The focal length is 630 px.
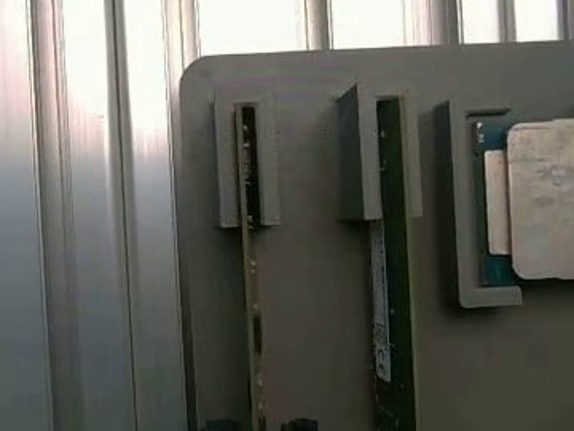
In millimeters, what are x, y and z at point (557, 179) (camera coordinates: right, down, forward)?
(73, -10, 179)

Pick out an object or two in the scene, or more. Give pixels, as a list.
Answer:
- ram [252,296]

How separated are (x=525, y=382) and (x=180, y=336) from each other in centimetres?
10.2

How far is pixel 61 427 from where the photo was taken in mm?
180

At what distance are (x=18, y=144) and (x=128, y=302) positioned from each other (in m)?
0.06

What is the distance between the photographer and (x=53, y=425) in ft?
0.59

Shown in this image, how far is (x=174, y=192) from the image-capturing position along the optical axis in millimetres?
185

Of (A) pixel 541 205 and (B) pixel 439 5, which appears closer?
(A) pixel 541 205

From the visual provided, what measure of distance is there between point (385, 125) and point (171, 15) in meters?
0.07

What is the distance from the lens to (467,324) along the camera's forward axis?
0.621 ft

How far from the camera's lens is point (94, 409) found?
0.18 meters

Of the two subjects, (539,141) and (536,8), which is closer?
(539,141)

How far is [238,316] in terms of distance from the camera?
0.596 feet

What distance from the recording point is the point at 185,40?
189mm

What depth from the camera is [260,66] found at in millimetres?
183

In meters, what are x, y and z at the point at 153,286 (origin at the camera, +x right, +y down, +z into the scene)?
(-0.040, 0.021, 0.184)

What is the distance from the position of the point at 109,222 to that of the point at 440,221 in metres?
0.10
